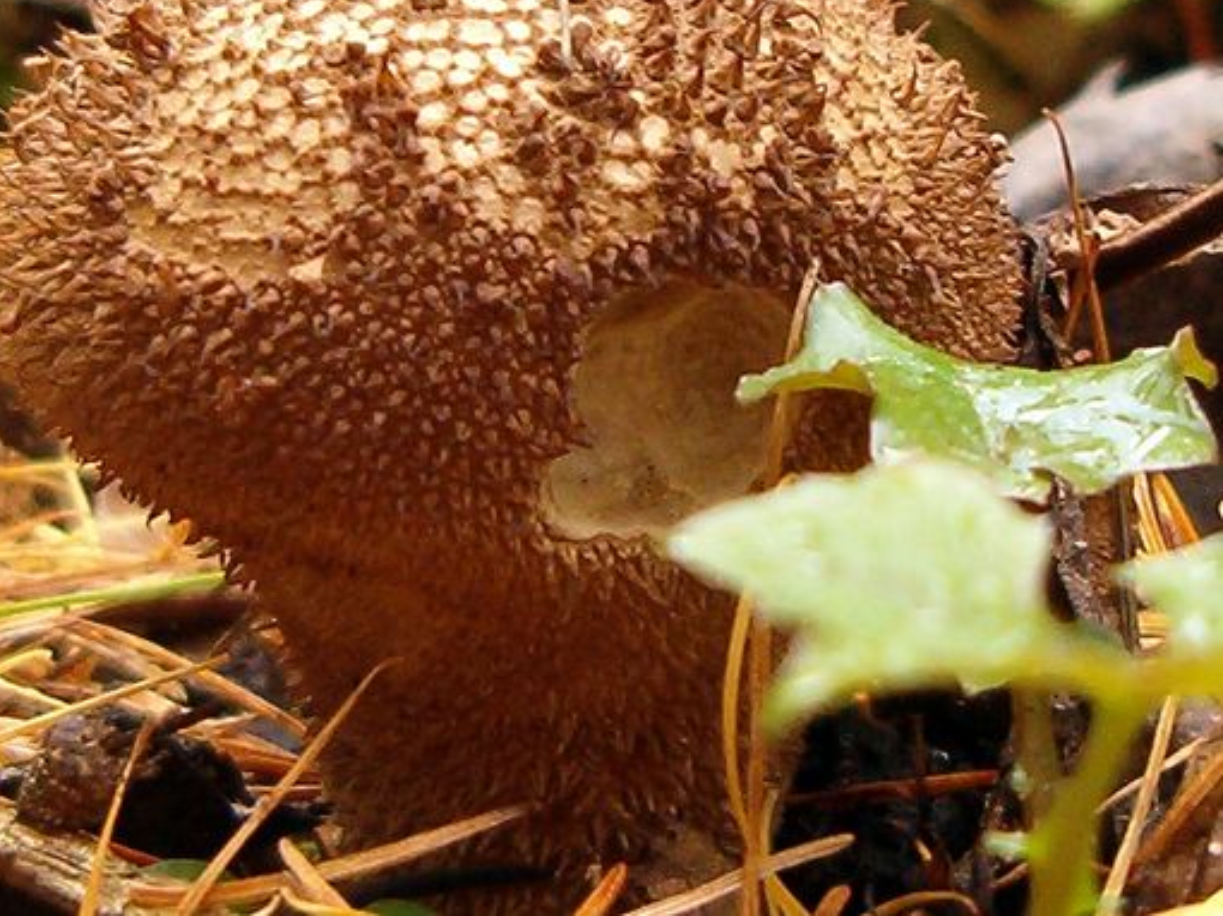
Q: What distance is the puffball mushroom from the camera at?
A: 14.4 cm
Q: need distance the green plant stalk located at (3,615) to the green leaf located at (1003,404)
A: 6.8 cm
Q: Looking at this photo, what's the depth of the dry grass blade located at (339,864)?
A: 15.7 cm
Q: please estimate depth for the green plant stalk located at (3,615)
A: 18.4 cm
